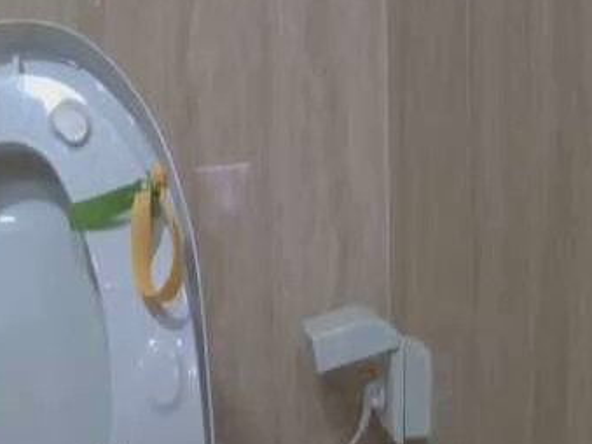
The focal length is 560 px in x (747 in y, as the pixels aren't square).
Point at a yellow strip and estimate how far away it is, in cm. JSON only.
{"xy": [152, 191], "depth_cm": 51.8}
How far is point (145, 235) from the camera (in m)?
0.516
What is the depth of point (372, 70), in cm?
85.4
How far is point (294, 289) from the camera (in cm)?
86.6
